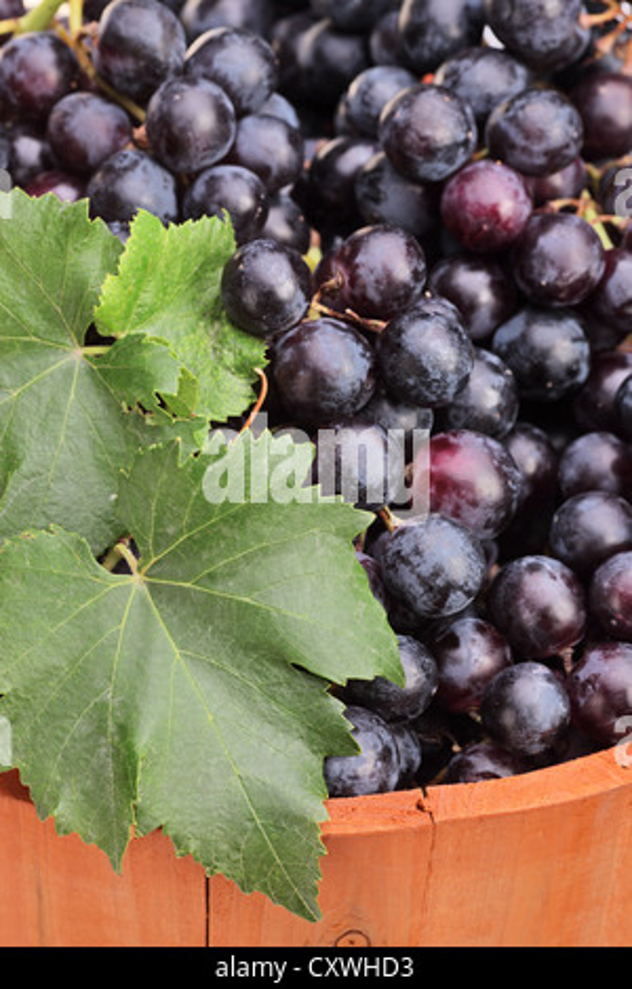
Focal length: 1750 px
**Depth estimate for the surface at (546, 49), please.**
About 430 millimeters.

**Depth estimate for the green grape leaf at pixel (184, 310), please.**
About 386 millimeters.

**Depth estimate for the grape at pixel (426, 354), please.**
About 371 millimeters.

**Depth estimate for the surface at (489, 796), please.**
About 350 millimeters.

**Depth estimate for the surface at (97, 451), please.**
About 371 millimeters.

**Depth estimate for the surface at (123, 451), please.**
About 371 millimeters.

